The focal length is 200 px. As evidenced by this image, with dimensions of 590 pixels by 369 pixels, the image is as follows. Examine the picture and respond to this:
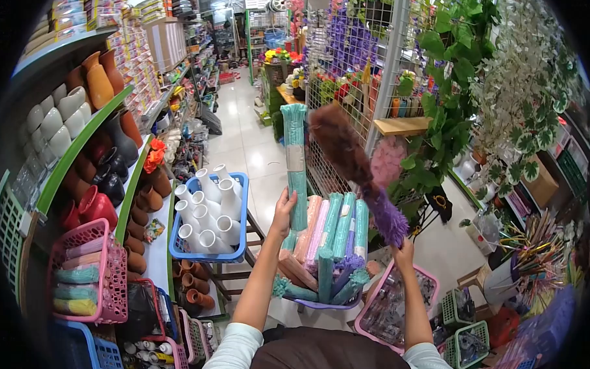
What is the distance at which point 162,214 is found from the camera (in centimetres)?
102.2

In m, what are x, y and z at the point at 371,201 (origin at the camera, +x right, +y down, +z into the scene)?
(0.152, 0.034, 0.379)

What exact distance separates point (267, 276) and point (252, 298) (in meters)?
0.062

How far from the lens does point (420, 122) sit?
2.166 feet

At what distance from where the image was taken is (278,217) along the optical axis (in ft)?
1.482

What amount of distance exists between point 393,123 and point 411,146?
147mm

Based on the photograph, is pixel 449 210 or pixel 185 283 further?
pixel 449 210

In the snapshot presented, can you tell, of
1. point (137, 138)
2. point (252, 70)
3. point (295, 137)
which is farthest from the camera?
point (252, 70)

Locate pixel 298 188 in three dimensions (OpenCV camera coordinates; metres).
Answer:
(0.009, 0.009, 0.464)

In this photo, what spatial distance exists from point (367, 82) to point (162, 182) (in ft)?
4.066

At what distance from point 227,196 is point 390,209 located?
1.941ft

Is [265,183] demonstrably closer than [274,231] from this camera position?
No

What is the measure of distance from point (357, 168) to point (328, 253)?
0.351 m

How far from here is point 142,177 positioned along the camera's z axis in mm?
911

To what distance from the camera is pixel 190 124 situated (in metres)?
1.983

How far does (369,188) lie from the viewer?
0.367m

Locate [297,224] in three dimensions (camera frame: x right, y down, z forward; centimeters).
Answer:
(0.5, 9.7, 48.2)

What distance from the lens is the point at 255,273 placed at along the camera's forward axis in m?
0.411

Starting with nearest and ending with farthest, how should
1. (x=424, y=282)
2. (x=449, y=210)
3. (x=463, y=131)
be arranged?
(x=463, y=131) → (x=424, y=282) → (x=449, y=210)

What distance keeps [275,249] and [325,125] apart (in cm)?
29.6

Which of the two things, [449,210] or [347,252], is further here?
[449,210]

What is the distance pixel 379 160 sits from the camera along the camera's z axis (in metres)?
0.785

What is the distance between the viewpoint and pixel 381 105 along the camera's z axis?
644 mm
